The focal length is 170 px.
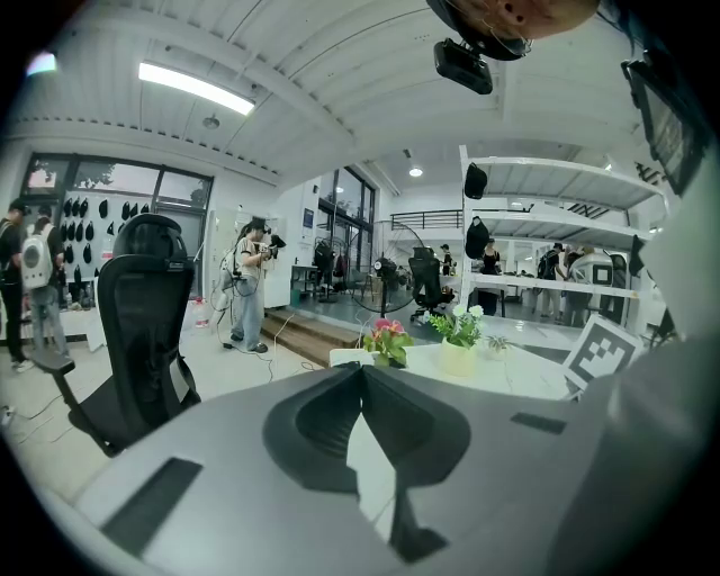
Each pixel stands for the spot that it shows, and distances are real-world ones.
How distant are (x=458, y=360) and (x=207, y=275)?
2954 mm

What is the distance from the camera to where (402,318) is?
253.3 cm

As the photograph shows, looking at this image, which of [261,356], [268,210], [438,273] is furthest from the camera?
[268,210]

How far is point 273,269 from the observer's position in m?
2.649

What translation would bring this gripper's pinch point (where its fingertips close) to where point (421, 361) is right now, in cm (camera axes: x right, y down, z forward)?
(16.6, 16.4, 33.0)

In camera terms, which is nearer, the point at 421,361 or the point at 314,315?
the point at 421,361

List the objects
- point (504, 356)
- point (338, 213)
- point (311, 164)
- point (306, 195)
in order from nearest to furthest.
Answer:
1. point (504, 356)
2. point (311, 164)
3. point (306, 195)
4. point (338, 213)

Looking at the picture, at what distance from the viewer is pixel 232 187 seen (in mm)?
2263

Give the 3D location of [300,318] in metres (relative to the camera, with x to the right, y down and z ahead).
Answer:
(-0.921, 0.528, 2.537)

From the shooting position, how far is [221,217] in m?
1.939

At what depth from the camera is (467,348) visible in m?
0.359

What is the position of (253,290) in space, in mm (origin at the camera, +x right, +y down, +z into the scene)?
(-1231, 65, 1777)

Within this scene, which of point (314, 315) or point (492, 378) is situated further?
point (314, 315)

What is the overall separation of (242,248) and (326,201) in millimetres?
3451

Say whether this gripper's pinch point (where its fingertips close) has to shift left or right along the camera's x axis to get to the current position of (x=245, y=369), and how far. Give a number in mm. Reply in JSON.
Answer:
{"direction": "left", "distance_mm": 1162}

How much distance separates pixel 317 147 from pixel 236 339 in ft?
9.876

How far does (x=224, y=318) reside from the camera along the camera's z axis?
212.6 centimetres

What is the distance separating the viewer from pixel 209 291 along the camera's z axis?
1.943 metres

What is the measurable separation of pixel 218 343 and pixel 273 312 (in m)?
1.053

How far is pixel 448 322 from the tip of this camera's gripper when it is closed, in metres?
0.393

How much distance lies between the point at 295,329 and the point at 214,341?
1.136 metres

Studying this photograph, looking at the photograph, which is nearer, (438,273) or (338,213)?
(438,273)

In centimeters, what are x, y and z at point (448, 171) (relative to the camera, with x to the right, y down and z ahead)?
(323.9, -417.7, 511.4)

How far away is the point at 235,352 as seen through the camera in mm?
1654

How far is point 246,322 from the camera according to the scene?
1.769m

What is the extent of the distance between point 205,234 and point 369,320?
2973 millimetres

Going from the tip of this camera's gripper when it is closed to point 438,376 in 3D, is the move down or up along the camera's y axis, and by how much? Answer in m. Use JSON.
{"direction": "down", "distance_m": 0.170}
